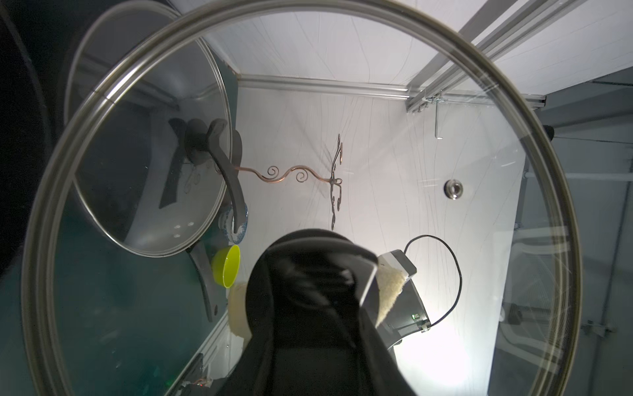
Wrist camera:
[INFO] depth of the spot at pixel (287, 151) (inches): 29
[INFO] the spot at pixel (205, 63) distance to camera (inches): 14
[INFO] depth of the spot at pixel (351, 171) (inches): 29
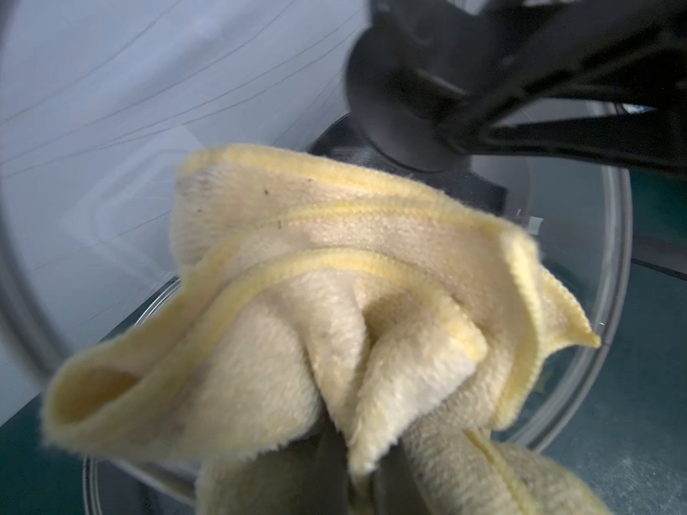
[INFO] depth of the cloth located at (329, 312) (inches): 3
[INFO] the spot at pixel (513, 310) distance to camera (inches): 3
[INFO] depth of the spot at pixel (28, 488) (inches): 17
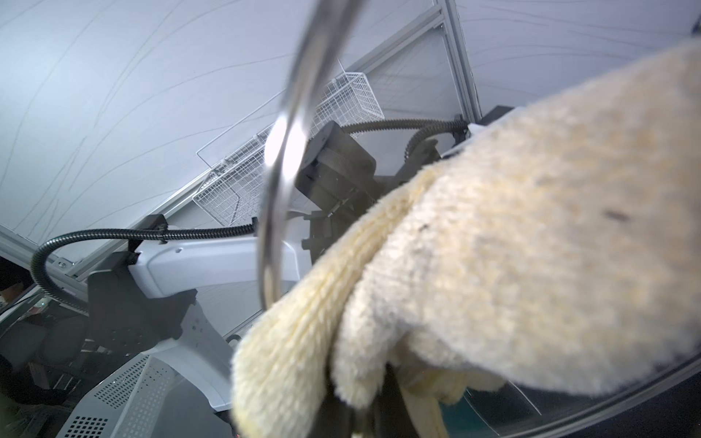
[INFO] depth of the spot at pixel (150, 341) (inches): 10
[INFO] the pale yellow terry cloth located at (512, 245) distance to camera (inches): 2
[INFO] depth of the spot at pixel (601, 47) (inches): 14
